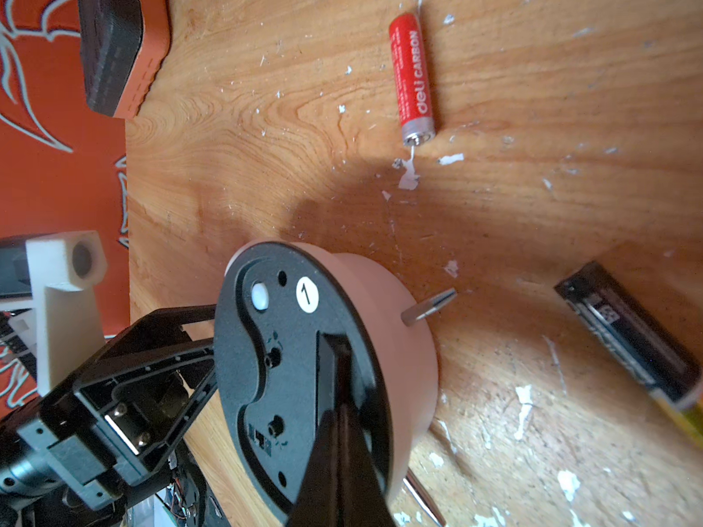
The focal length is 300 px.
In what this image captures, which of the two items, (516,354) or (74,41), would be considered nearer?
(516,354)

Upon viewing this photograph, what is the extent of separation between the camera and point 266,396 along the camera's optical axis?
0.139 m

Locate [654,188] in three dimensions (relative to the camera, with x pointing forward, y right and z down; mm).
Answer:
(88, 87, -20)

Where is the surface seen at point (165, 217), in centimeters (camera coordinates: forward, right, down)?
(37.5, -24.4, -5.7)

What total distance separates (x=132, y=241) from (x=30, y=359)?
377mm

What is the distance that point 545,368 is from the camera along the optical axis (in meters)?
0.110

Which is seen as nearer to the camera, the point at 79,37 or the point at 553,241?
the point at 553,241

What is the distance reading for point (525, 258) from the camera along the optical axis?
11.1cm

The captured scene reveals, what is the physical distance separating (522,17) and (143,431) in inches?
10.08

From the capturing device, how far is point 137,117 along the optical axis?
1.403 feet

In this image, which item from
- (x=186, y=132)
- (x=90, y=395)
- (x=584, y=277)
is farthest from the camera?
(x=186, y=132)

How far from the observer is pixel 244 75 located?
0.227m

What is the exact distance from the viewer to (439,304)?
0.423 feet

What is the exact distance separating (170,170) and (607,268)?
1.343 feet

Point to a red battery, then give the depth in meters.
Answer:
[414,77], 0.121 meters

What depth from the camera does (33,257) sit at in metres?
0.155

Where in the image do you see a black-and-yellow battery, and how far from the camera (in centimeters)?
(653, 361), 8.2 centimeters

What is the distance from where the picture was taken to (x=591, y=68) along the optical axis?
9.4cm

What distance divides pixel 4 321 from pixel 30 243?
52 millimetres
